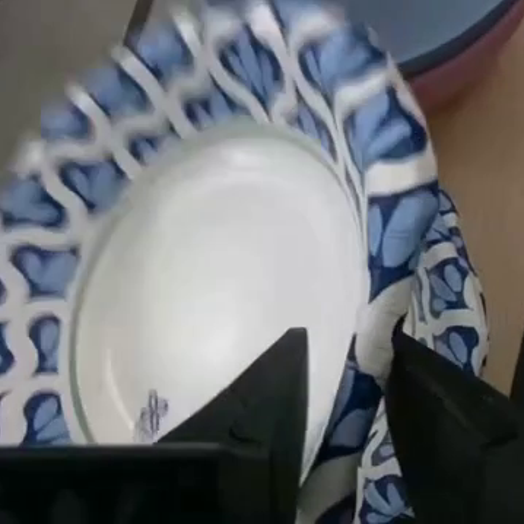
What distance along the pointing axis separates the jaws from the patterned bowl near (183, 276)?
0.06 m

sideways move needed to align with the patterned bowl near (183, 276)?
left by 0.05 m

